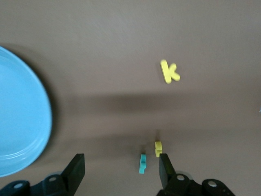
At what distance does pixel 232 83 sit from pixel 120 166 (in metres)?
0.227

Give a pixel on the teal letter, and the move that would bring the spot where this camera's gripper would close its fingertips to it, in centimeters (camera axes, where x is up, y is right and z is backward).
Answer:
(142, 163), offset (-4.1, 2.8, -9.1)

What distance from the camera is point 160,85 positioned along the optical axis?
0.792 ft

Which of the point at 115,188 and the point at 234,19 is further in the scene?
the point at 115,188

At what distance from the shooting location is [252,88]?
24.8 cm

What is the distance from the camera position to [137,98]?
0.801 feet

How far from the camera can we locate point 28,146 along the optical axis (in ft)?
0.793

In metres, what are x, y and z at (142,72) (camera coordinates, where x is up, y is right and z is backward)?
(0.040, 0.015, -0.236)

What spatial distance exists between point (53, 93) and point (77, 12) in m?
0.120

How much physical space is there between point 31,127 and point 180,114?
9.13 inches

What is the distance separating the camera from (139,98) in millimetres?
244

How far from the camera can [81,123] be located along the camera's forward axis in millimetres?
249

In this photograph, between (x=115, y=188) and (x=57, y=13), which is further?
(x=115, y=188)

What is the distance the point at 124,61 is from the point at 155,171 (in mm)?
193

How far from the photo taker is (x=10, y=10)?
0.211 metres

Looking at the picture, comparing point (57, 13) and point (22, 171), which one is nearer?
point (57, 13)

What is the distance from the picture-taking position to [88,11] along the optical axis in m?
0.215

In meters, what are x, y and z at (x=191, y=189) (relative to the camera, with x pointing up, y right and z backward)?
(-0.059, 0.039, -0.103)
